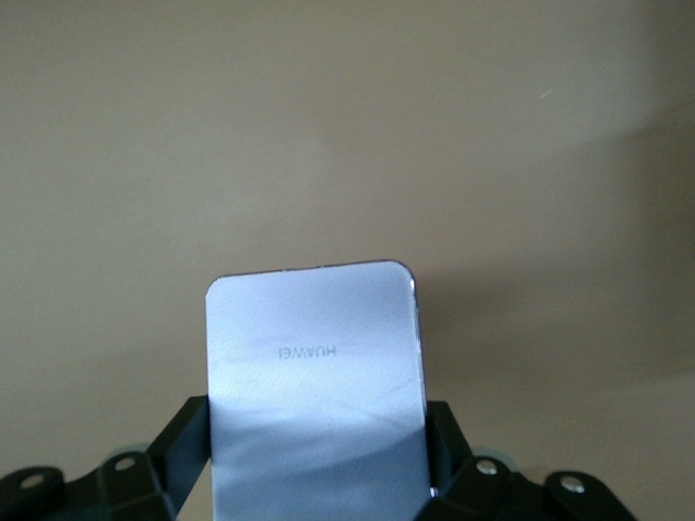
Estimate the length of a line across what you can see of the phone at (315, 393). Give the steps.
True size ≈ 7.3 cm
Opposite edges: (209, 397), (423, 389)
Apparent size = √((423 - 209)² + (397 - 389)²) = 214 px
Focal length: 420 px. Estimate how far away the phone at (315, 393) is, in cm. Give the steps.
Distance from the camera = focal length · true size / apparent size = 420 · 7.3 / 214 = 14.3 cm
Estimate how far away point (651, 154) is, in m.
0.354
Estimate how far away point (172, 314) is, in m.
0.355
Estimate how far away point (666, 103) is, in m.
0.353
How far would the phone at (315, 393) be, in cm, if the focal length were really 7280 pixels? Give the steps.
Distance from the camera = focal length · true size / apparent size = 7280 · 7.3 / 214 = 248.3 cm
